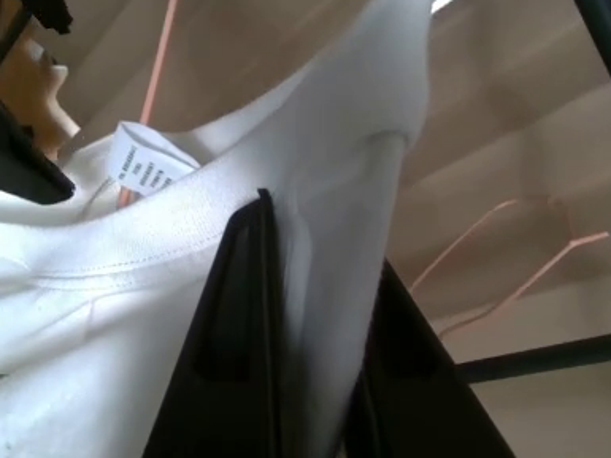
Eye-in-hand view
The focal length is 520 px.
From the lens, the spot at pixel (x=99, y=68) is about 46 inches away.
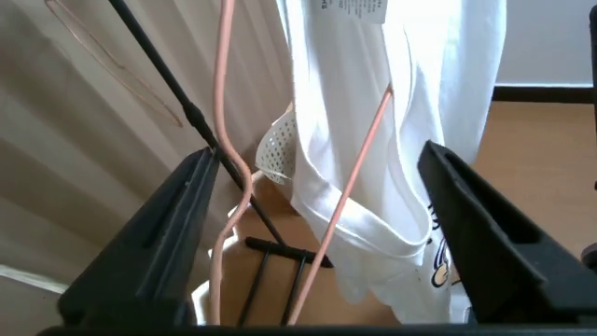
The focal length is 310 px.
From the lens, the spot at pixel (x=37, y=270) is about 25 inches away.
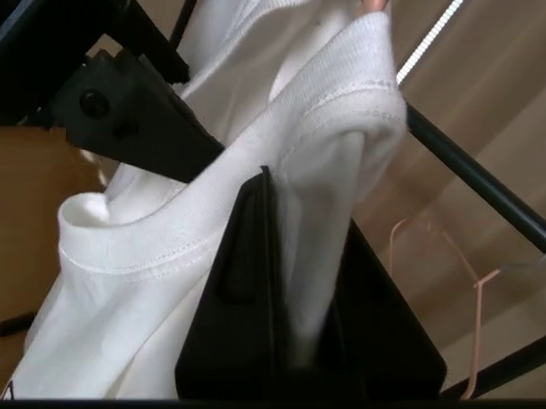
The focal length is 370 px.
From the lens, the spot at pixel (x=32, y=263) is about 49 inches away.
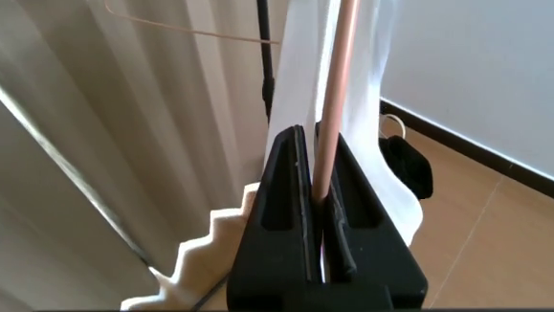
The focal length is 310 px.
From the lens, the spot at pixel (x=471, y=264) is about 46 inches away.
